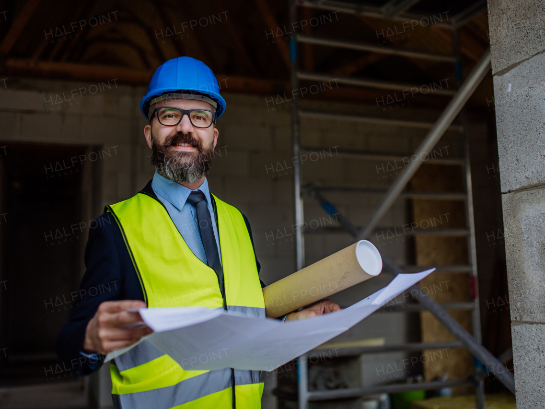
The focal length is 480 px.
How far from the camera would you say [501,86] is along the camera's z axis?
1.35 m

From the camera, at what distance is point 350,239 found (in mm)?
4830

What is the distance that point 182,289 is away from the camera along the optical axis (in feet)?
4.09

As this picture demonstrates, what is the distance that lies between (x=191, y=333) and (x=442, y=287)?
479 centimetres

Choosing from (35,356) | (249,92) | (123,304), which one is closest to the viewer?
(123,304)

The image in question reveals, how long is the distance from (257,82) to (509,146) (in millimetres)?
3390

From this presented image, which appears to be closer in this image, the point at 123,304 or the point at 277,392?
the point at 123,304

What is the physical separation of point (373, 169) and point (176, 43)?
2335 mm

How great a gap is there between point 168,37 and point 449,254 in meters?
3.65

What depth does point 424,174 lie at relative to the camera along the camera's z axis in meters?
5.29

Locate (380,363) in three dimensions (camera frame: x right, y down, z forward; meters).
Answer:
(1.07, 1.57, 4.81)

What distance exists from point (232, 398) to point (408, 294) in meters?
3.55

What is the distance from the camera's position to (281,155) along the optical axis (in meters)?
4.68

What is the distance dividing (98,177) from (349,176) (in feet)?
8.03

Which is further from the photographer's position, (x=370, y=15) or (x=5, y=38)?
(x=5, y=38)

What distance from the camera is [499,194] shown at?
5.39m

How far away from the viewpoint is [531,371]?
4.01 feet

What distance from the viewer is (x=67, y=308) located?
8564mm

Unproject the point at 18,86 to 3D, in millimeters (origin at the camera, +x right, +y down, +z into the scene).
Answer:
(-2142, -998, 4017)

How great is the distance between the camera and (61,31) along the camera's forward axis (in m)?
4.19

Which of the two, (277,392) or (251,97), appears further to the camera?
(251,97)

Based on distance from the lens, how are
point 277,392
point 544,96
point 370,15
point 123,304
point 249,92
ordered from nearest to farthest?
point 123,304, point 544,96, point 370,15, point 277,392, point 249,92

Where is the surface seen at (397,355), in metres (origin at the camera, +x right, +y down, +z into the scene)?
(1.26, 1.52, 4.89)
